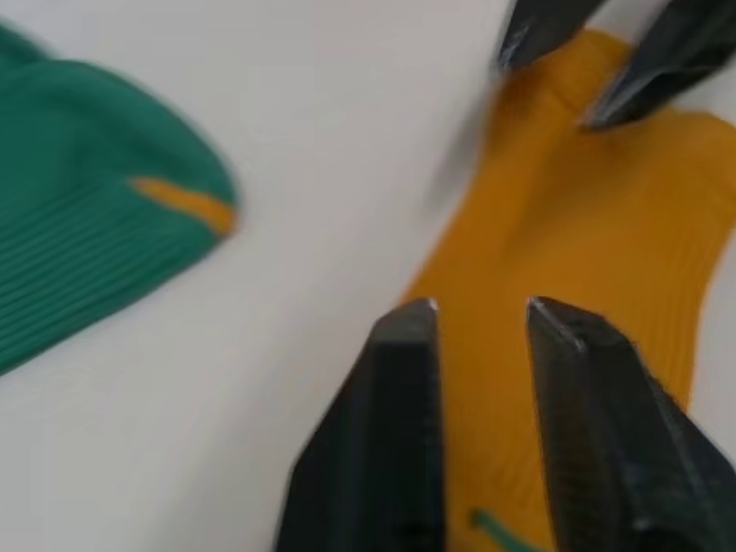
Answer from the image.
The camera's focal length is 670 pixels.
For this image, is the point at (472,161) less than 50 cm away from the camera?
Yes
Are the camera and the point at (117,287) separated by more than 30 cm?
No
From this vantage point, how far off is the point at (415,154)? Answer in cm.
21.4 cm
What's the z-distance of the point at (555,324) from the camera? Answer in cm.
8.4 cm
